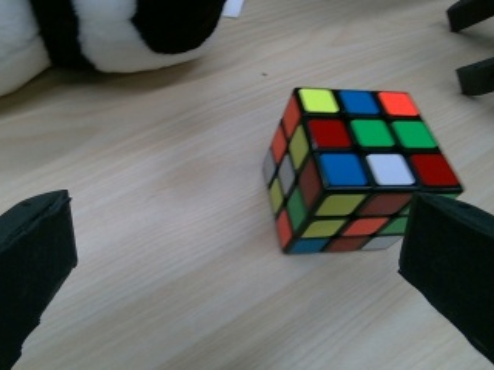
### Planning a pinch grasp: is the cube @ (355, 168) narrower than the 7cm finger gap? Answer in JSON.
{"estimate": false}

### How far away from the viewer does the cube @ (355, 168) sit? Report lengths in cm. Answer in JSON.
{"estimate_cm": 12.7}

